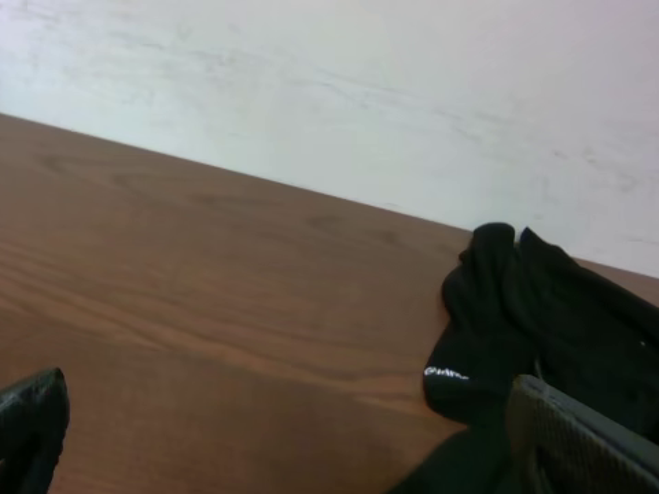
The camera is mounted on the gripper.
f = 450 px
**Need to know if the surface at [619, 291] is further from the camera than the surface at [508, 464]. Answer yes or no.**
yes

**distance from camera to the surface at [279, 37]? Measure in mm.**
532 millimetres

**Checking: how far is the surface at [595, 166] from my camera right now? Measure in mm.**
595 millimetres

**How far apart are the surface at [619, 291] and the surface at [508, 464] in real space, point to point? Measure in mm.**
337 millimetres

